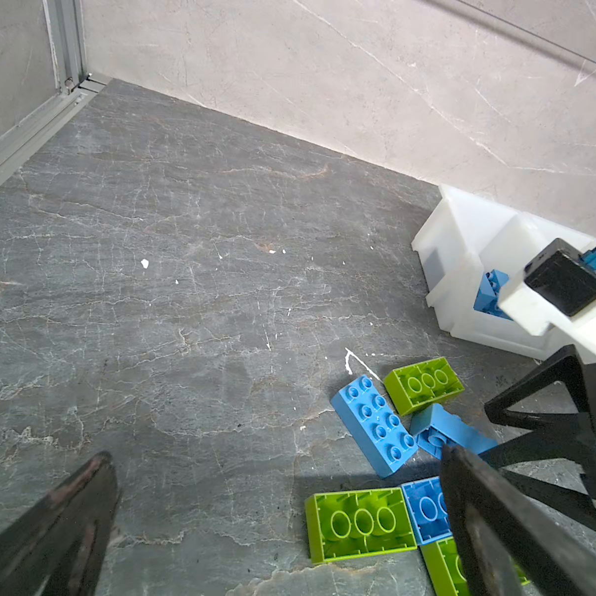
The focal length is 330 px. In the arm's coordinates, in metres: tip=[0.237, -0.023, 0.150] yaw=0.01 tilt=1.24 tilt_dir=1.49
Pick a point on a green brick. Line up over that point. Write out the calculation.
Green brick: at (358, 522)
Spot straight below the gripper: (215, 551)
Error right in the picture ≈ 0.088 m
Error up in the picture ≈ 0.014 m
Picture right, in the arm's axes = (cos(yaw), sin(yaw)) = (cos(0.01), sin(0.01)) = (1.000, 0.010)
Picture up, in the arm's axes = (-sin(yaw), cos(yaw)) = (-0.010, 1.000)
Move = error right · picture right + error up · picture up = 0.088 · (1.000, 0.010) + 0.014 · (-0.010, 1.000) = (0.088, 0.015) m
New position = tip + move = (0.237, -0.023) + (0.088, 0.015) = (0.325, -0.008) m
Length of the move = √(0.088² + 0.015²) = 0.089 m
Lined up before the move (within 0.02 m)? 0.089 ≥ 0.02, so no
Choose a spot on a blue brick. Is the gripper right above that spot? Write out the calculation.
Blue brick: at (388, 445)
Spot straight below the gripper: (215, 551)
Error right in the picture ≈ 0.119 m
Error up in the picture ≈ 0.060 m
Picture right, in the arm's axes = (cos(yaw), sin(yaw)) = (cos(0.01), sin(0.01)) = (1.000, 0.010)
Picture up, in the arm's axes = (-sin(yaw), cos(yaw)) = (-0.010, 1.000)
Move = error right · picture right + error up · picture up = 0.119 · (1.000, 0.010) + 0.060 · (-0.010, 1.000) = (0.118, 0.061) m
New position = tip + move = (0.237, -0.023) + (0.118, 0.061) = (0.355, 0.038) m
Length of the move = √(0.118² + 0.061²) = 0.133 m
Lined up (within 0.02 m)? 0.133 ≥ 0.02, so no
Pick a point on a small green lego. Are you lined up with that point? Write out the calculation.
Small green lego: at (444, 565)
Spot straight below the gripper: (215, 551)
Error right in the picture ≈ 0.139 m
Error up in the picture ≈ -0.006 m
Picture right, in the arm's axes = (cos(yaw), sin(yaw)) = (cos(0.01), sin(0.01)) = (1.000, 0.010)
Picture up, in the arm's axes = (-sin(yaw), cos(yaw)) = (-0.010, 1.000)
Move = error right · picture right + error up · picture up = 0.139 · (1.000, 0.010) + (-0.006) · (-0.010, 1.000) = (0.139, -0.005) m
New position = tip + move = (0.237, -0.023) + (0.139, -0.005) = (0.376, -0.028) m
Length of the move = √(0.139² + (-0.005)²) = 0.139 m
Lined up (within 0.02 m)? 0.139 ≥ 0.02, so no
